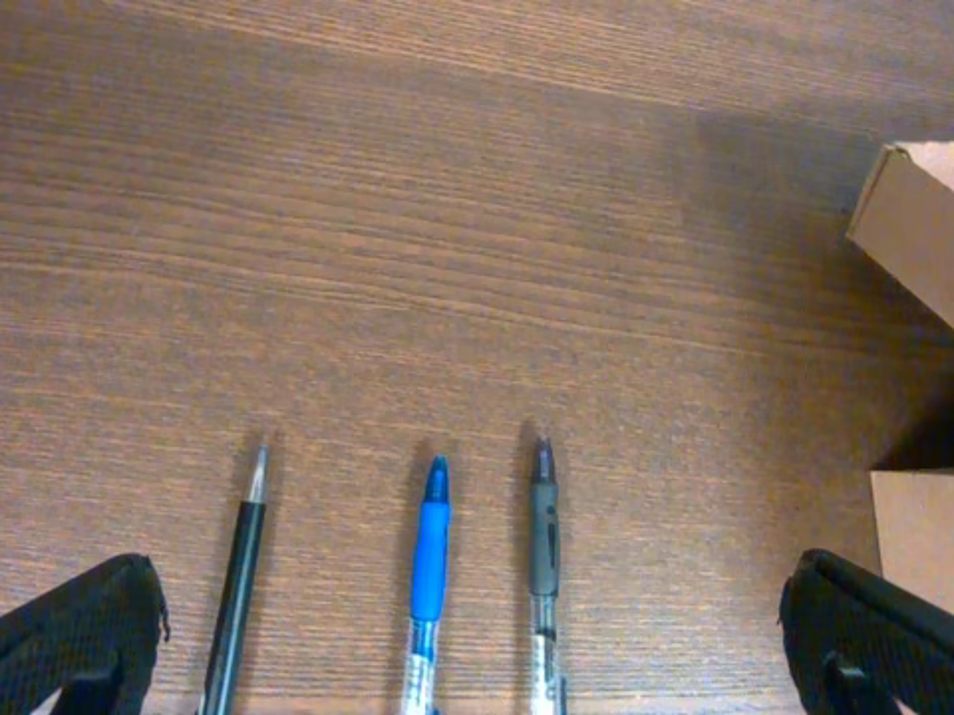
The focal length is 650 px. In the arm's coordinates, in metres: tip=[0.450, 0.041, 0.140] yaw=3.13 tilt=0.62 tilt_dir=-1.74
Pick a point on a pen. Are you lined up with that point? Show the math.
Pen: at (434, 509)
Where the gripper would land if lowered vertically: (434, 511)
Offset right in the picture ≈ 0.000 m
Offset up in the picture ≈ 0.001 m
Picture right, in the arm's axes = (cos(yaw), sin(yaw)) = (cos(3.13), sin(3.13)) = (-1.000, 0.012)
Picture up, in the arm's axes = (-sin(yaw), cos(yaw)) = (-0.012, -1.000)
Move = offset right * picture right + offset up * picture up = 0.000 * (-1.000, 0.012) + 0.001 * (-0.012, -1.000) = (0.000, -0.001) m
Goal = tip + move = (0.450, 0.041) + (0.000, -0.001) = (0.450, 0.040) m
Length of the move = sqrt(0.000^2 + (-0.001)^2) = 0.001 m
Lined up (within 0.02 m)? 0.001 < 0.02, so yes
